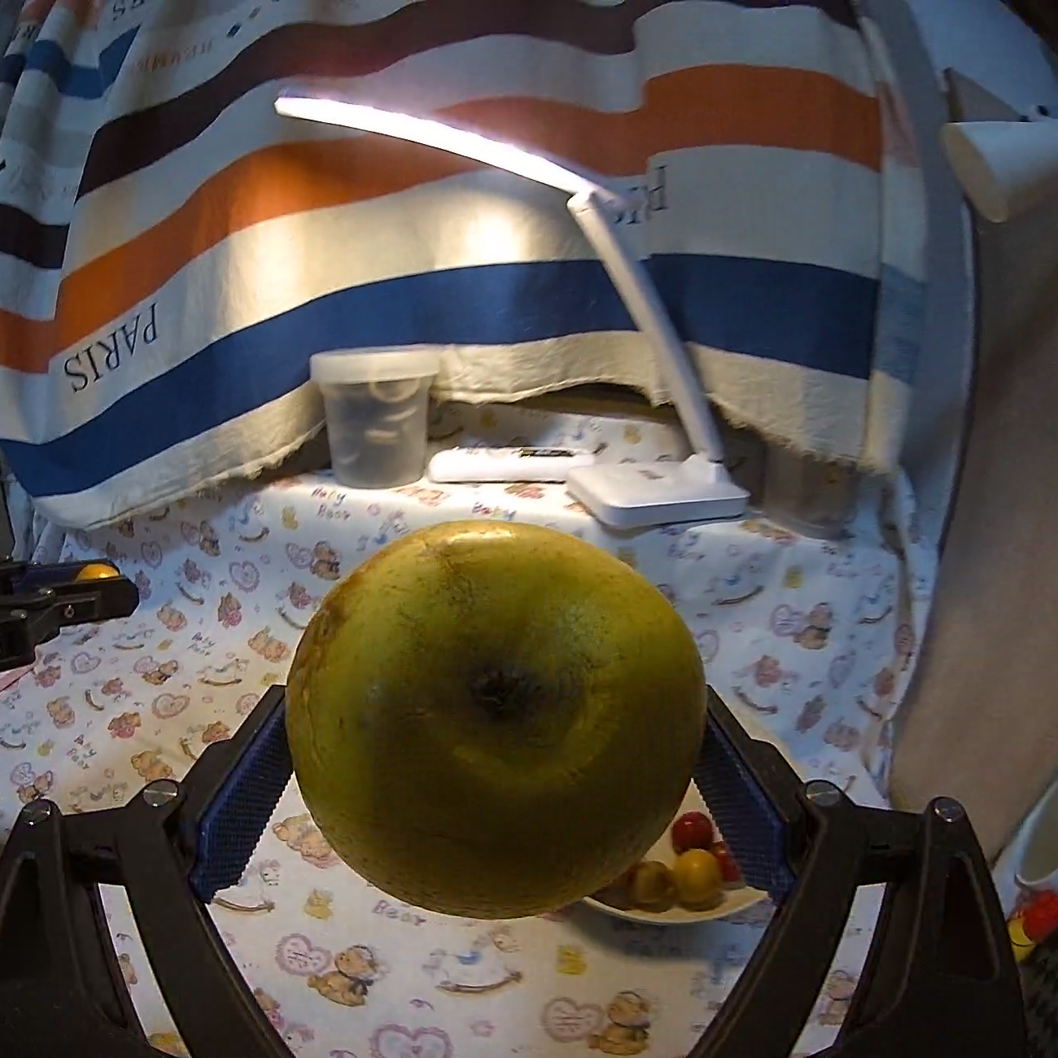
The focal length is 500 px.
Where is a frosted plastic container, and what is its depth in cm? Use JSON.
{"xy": [375, 391], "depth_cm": 34.8}
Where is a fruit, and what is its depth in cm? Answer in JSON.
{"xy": [497, 699], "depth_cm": 7.8}
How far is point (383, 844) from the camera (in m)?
0.071
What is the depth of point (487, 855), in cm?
6.8
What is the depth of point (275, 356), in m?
0.340
